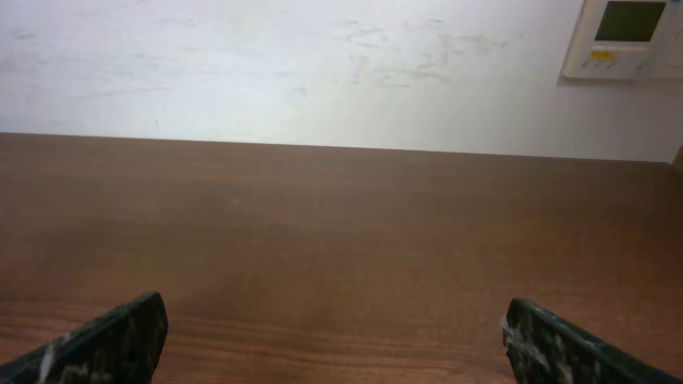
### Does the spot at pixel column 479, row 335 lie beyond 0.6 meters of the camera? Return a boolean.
False

